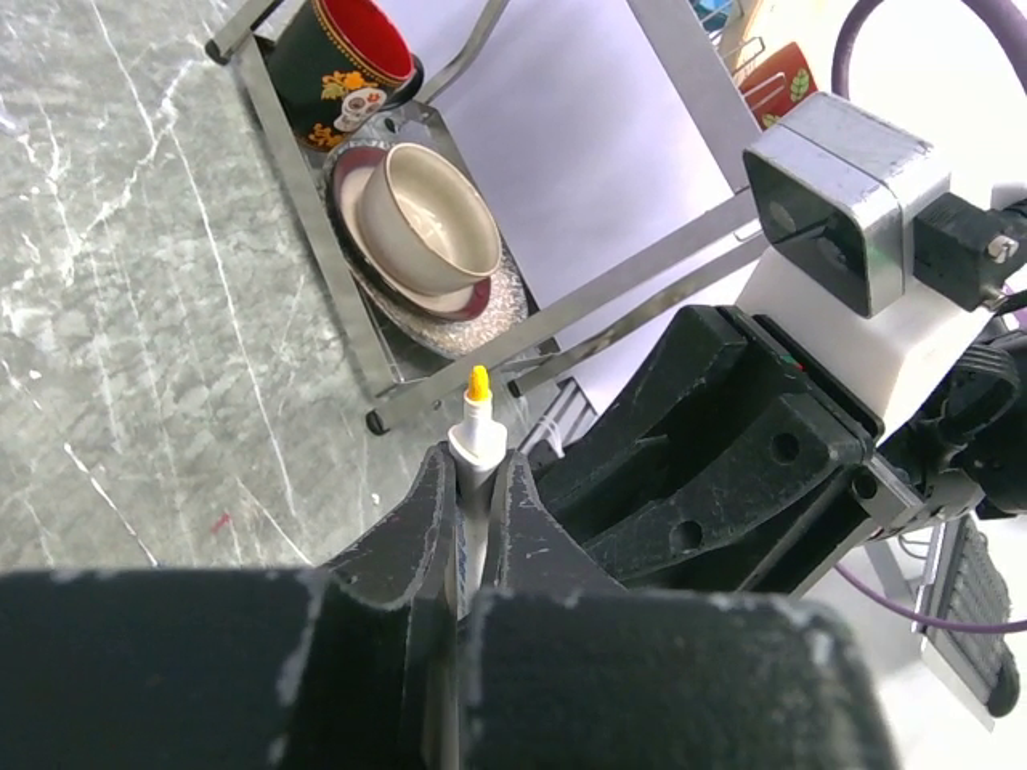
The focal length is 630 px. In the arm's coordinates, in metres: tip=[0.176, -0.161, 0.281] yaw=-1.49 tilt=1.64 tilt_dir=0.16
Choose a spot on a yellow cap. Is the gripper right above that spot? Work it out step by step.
Yellow cap: at (478, 392)
Spot straight below the gripper: (21, 708)
Error right in the image: about -0.020 m (measured parallel to the ground, though from here the point appears right of the landing spot)
Error up in the image: about -0.002 m
Image right, in the arm's axes = (cos(yaw), sin(yaw)) = (cos(-1.49), sin(-1.49)) = (0.081, -0.997)
Image up, in the arm's axes = (-sin(yaw), cos(yaw)) = (0.997, 0.081)
Move = error right * image right + error up * image up = -0.020 * (0.081, -0.997) + (-0.002) * (0.997, 0.081) = (-0.004, 0.020) m
Target = tip + move = (0.176, -0.161) + (-0.004, 0.020) = (0.172, -0.141) m
Distance to move = sqrt((-0.004)^2 + 0.020^2) = 0.02040 m
Lined up (within 0.02 m)? 0.02040 >= 0.02, so no
